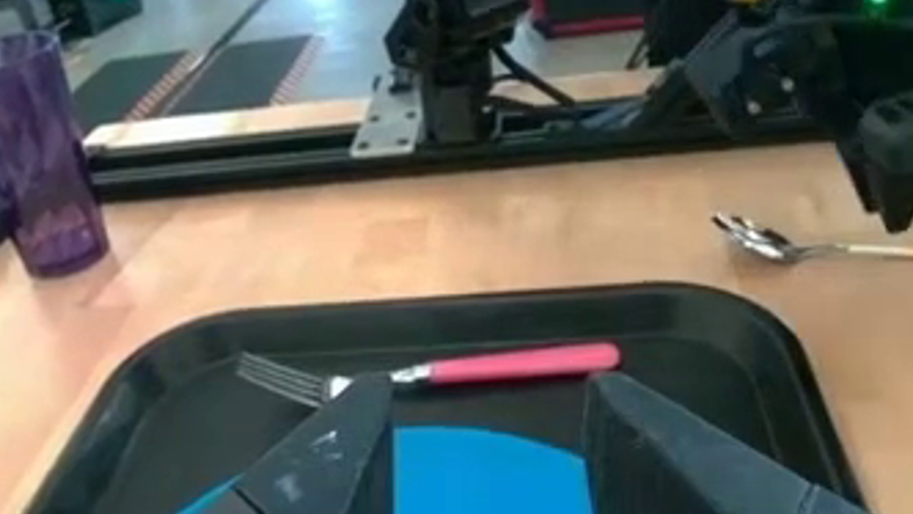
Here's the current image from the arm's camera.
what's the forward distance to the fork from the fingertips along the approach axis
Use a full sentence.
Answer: Measured along the approach axis, the fingertips are short of the fork by 31.9 centimeters.
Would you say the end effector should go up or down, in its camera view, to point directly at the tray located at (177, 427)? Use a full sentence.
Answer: In image space, the end effector points at the tray after moving down.
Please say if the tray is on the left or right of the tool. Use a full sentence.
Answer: With the gripper as reference, the tray sits to the left.
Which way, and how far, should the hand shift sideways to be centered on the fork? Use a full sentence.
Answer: In the left-right direction, the fork is displaced from the claw by 6.2 centimeters right.
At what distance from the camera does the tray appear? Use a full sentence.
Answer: The range from the camera to the tray is 47.2 centimeters.
